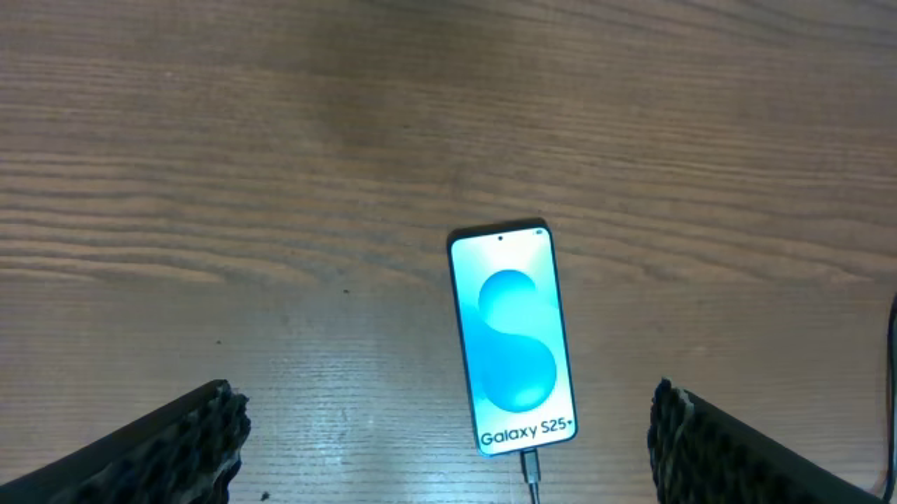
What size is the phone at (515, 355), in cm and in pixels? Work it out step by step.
Real size ≈ 15.9 cm
Opposite edges: (497, 225), (528, 446)
Apparent size = sqrt((528 - 497)^2 + (446 - 225)^2) = 223 px
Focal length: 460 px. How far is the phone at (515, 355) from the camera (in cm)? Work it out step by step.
Distance from the camera = focal length * real size / apparent size = 460 * 15.9 / 223 = 32.8 cm
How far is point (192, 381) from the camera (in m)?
0.297
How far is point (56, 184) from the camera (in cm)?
28.5
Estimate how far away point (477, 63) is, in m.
0.325
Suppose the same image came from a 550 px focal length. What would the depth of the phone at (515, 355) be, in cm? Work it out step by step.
Distance from the camera = focal length * real size / apparent size = 550 * 15.9 / 223 = 39.2 cm
